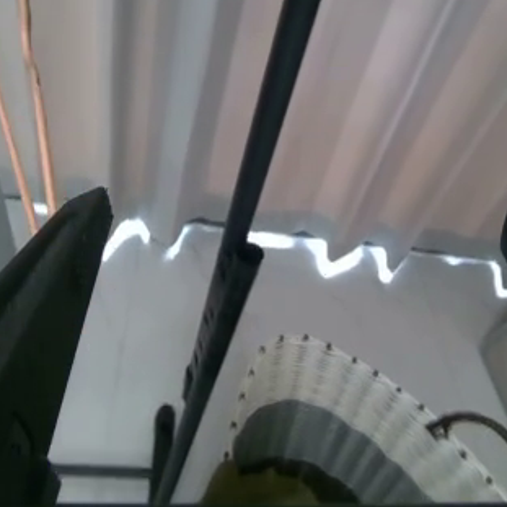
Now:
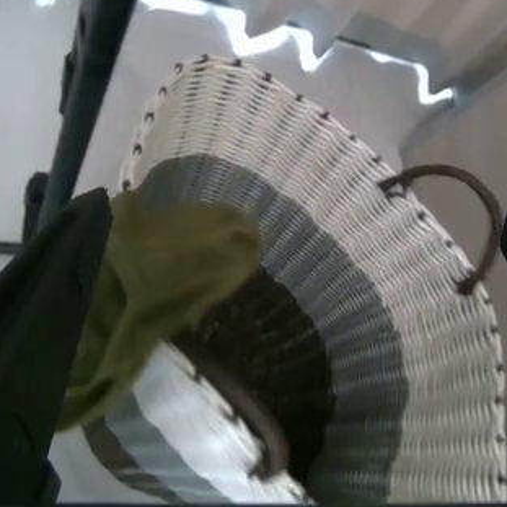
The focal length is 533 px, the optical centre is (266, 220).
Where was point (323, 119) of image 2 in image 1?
[375, 376]
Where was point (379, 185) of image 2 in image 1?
[425, 426]
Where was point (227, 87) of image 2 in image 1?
[301, 355]
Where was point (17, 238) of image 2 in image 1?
[148, 464]
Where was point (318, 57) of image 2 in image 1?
[393, 270]
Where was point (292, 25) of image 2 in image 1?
[368, 244]
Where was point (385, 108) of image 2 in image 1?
[462, 307]
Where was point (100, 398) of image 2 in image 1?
out of view
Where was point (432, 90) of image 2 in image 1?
[506, 285]
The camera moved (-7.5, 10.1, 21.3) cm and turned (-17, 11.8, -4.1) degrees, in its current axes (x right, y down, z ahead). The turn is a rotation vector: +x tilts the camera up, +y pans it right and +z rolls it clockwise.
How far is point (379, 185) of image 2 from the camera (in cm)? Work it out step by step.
Match in image 1: (425, 426)
Lens distortion: small
With the camera's turn undone = (425, 426) rotated by (17, -11.8, 4.1) degrees = (296, 260)
Shift in x = 296 - 379 = -83 px
Pixels from centre = 296 - 266 = 30 px
Depth = (focal length * move right - pixels from centre * move ahead) / shift = (533 * (-7.5) - 30 * 21.3) / (-83) = (-3997.5 - 639) / (-83) = -4636.5 / (-83) = 55.9 cm
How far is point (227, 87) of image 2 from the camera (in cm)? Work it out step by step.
Match in image 1: (301, 355)
Lens distortion: small
With the camera's turn undone = (301, 355) rotated by (17, -11.8, 4.1) degrees = (187, 192)
Shift in y = 192 - 87 = 105 px
Pixels from centre = 192 - 220 = -28 px
Depth = (focal length * move down - pixels from centre * move ahead) / shift = (533 * 10.1 - (-28) * 21.3) / 105 = (5383.3 - (-596.4)) / 105 = 5979.7 / 105 = 56.9 cm
